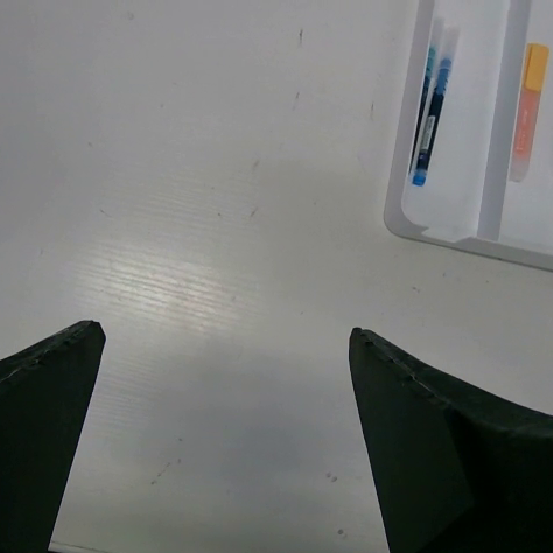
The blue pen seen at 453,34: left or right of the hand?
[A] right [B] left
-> A
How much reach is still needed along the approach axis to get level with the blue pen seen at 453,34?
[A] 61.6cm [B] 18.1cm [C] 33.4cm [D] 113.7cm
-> C
